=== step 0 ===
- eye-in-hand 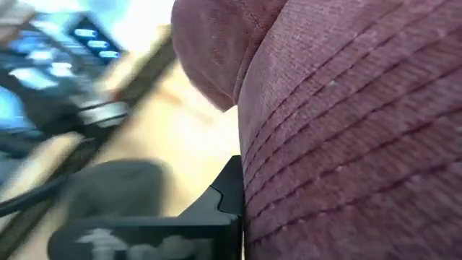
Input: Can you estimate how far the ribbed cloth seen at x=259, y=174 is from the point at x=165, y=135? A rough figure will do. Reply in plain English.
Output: approx 46 centimeters
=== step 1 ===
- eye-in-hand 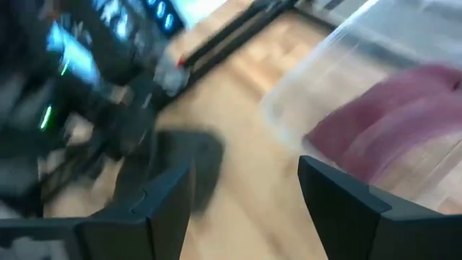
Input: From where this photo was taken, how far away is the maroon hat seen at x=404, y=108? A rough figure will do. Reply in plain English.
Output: Maybe 23 centimeters.
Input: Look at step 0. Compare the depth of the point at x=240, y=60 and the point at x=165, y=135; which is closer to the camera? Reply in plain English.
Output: That would be the point at x=240, y=60.
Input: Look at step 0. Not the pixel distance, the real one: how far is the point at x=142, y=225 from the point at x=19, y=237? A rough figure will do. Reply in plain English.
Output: It comes to 68 centimeters.
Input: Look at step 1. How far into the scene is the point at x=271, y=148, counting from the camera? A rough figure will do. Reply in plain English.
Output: 41 centimeters from the camera.
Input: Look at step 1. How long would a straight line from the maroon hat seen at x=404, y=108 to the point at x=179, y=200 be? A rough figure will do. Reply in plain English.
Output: Roughly 24 centimeters.
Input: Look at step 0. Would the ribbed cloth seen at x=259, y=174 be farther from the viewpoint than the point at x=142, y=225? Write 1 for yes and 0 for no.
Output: 1
